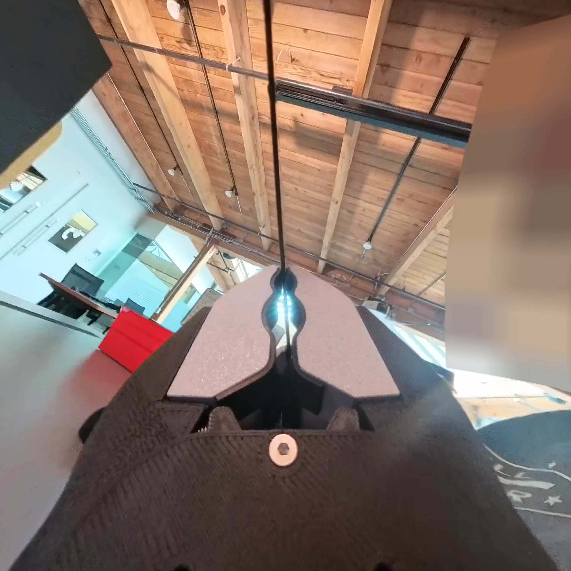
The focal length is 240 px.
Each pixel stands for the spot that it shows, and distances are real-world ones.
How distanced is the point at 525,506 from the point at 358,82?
8.526 ft

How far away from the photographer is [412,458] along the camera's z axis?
4.9cm

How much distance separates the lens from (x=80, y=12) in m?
0.52

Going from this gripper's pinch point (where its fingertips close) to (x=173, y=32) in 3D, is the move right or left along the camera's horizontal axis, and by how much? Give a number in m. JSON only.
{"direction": "left", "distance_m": 1.217}

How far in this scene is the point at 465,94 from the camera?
1.94 metres

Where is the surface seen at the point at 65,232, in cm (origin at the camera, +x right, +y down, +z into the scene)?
(-400.3, -97.2, 436.0)

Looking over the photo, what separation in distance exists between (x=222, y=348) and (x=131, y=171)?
6318 mm

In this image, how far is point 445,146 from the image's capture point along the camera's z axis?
2296mm

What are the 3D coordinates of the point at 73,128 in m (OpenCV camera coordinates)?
(-3.424, -2.523, 3.860)

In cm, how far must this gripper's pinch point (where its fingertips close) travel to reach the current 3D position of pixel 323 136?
316.8

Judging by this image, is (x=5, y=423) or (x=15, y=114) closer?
(x=5, y=423)

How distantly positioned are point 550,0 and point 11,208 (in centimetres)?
610.5

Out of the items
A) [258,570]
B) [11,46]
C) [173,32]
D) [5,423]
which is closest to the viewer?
[258,570]

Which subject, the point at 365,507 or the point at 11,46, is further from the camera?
the point at 11,46

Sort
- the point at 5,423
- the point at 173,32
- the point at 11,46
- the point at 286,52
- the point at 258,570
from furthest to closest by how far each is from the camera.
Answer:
the point at 173,32 > the point at 286,52 > the point at 11,46 > the point at 5,423 > the point at 258,570

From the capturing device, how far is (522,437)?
0.779 feet

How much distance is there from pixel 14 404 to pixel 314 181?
360.7 cm

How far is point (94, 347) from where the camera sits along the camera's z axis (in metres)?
0.53

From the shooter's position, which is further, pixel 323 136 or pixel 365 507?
pixel 323 136

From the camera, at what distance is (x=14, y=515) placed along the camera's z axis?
0.339 feet

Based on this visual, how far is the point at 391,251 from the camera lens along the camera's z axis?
380.7cm

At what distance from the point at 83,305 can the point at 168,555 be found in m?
3.05

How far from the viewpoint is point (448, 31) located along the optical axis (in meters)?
1.72

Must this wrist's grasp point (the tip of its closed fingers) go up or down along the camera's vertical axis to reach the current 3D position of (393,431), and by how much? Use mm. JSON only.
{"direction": "down", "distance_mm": 44}

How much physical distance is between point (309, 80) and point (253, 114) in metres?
0.78

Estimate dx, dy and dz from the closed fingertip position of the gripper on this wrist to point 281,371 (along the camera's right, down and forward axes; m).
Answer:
(-0.002, 0.066, 0.012)

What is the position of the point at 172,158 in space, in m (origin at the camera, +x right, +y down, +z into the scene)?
(-2.084, -2.331, 4.413)
